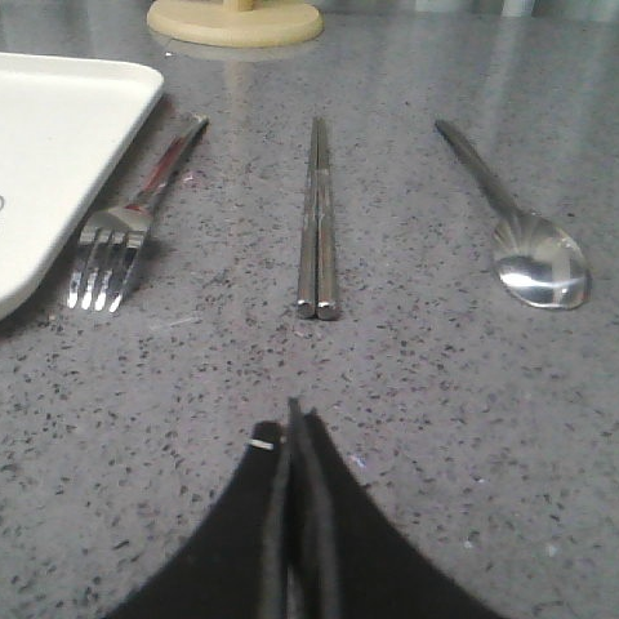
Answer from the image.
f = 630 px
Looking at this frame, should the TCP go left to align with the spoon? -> No
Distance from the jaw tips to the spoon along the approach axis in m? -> 0.147
